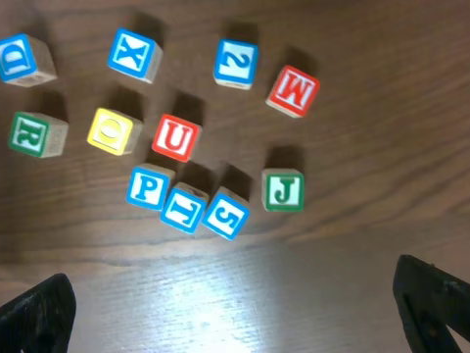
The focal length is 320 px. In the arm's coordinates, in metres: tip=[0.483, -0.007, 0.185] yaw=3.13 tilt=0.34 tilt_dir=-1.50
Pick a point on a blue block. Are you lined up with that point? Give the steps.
Blue block: pixel (227, 215)
Where the gripper would land: (229, 200)
Error right in the picture ~ -0.002 m
Error up in the picture ~ -0.012 m
Picture right, in the arm's axes = (cos(yaw), sin(yaw)) = (cos(3.13), sin(3.13)) = (-1.000, 0.012)
Picture up, in the arm's axes = (-sin(yaw), cos(yaw)) = (-0.012, -1.000)
Move = error right * picture right + error up * picture up = -0.002 * (-1.000, 0.012) + (-0.012) * (-0.012, -1.000) = (0.002, 0.012) m
New position = tip + move = (0.483, -0.007) + (0.002, 0.012) = (0.485, 0.005) m
Length of the move = sqrt(0.002**2 + 0.012**2) = 0.012 m
Lined up (within 0.02 m)? 0.012 < 0.02, so yes
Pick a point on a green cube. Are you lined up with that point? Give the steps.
Green cube: pixel (283, 180)
Where the gripper would land: (229, 200)
Error right in the picture ~ 0.042 m
Error up in the picture ~ 0.016 m
Picture right, in the arm's axes = (cos(yaw), sin(yaw)) = (cos(3.13), sin(3.13)) = (-1.000, 0.012)
Picture up, in the arm's axes = (-sin(yaw), cos(yaw)) = (-0.012, -1.000)
Move = error right * picture right + error up * picture up = 0.042 * (-1.000, 0.012) + 0.016 * (-0.012, -1.000) = (-0.042, -0.015) m
New position = tip + move = (0.483, -0.007) + (-0.042, -0.015) = (0.441, -0.022) m
Length of the move = sqrt((-0.042)**2 + (-0.015)**2) = 0.045 m
Lined up (within 0.02 m)? 0.045 >= 0.02, so no
